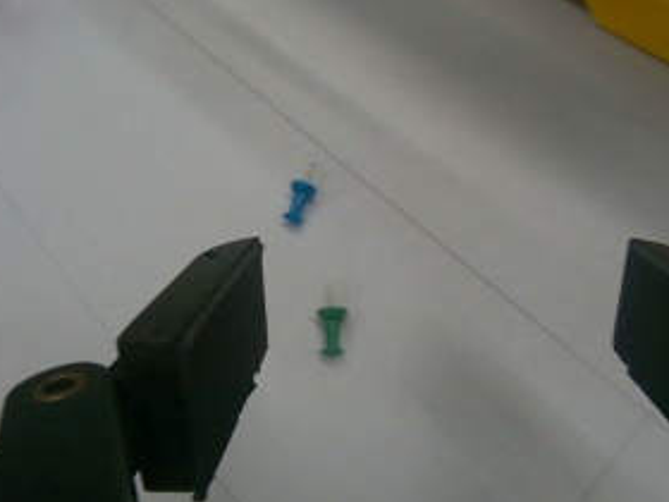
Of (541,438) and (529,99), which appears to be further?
(529,99)

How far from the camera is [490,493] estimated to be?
0.422 ft

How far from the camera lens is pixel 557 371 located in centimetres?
14.0

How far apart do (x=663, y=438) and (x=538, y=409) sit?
3.3 cm

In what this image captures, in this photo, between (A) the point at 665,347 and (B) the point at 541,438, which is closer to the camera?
(A) the point at 665,347

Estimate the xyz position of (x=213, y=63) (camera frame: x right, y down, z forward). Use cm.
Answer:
(-4.9, -7.7, 21.8)

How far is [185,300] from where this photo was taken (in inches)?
3.03

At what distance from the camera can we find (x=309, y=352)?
0.504 feet

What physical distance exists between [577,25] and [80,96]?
0.203m

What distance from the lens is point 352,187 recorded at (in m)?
0.179

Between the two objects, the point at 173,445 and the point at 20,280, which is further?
the point at 20,280

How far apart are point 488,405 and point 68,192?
159mm

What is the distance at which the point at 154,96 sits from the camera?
213 mm

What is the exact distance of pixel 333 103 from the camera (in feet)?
0.653

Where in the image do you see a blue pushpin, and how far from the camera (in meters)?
(299, 199), 0.174 meters

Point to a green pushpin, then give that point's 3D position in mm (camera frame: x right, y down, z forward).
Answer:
(335, 328), at (1, 22, 151)

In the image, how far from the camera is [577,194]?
166 mm

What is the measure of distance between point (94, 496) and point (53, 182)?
0.562ft

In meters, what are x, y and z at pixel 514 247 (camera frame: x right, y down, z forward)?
(0.057, -0.001, 0.160)
